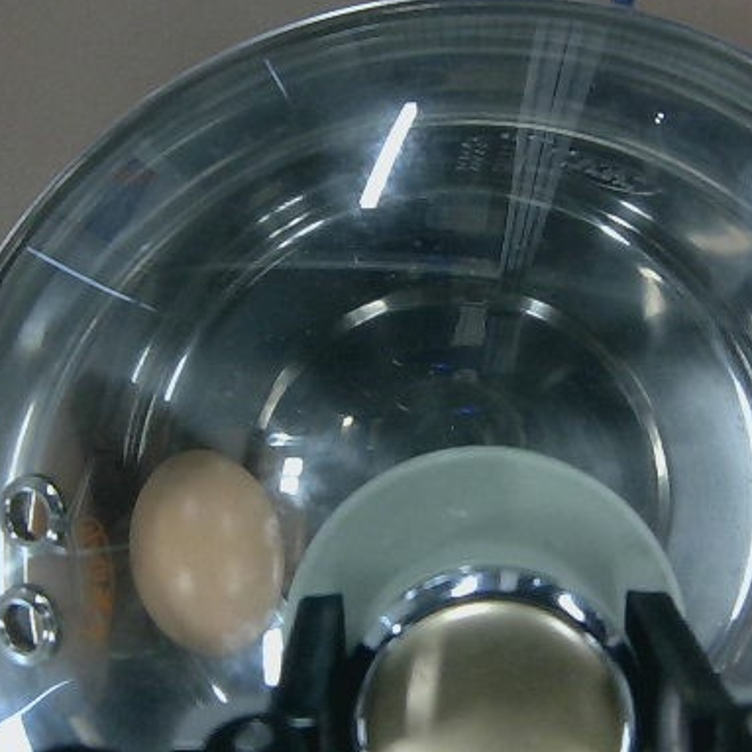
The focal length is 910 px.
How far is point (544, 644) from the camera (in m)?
0.134
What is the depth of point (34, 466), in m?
0.204
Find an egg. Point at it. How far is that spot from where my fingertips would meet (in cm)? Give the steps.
Where the fingertips would meet: pixel (481, 644), depth ≈ 16.0 cm
Egg: pixel (207, 546), depth ≈ 22.5 cm
Ahead = object depth - fingertip depth = 22.5 - 16.0 = 6.5 cm
Right of the fingertips ≈ -6.3 cm
Down from the fingertips ≈ -0.1 cm
Straight-line distance = √(ahead² + right² + down²) = √(6.5² + (-6.3)² + (-0.1)²) = 9.1 cm
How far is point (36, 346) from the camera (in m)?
0.200
